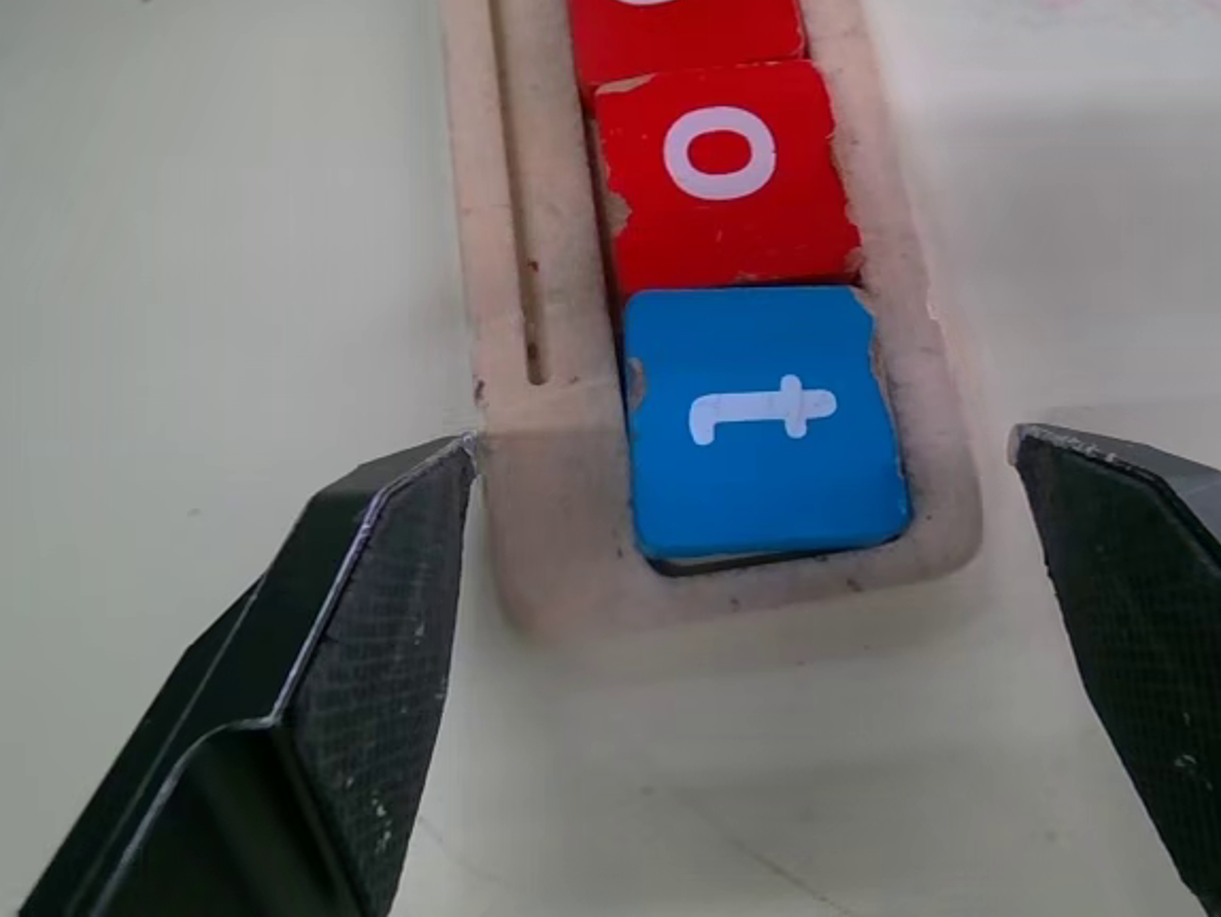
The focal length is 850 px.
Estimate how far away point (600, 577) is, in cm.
10.3
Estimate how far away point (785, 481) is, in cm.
9.6
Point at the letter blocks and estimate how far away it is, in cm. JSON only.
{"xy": [713, 175], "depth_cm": 10.7}
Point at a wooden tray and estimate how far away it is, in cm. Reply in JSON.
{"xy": [715, 601], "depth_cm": 10.1}
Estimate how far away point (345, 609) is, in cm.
6.5
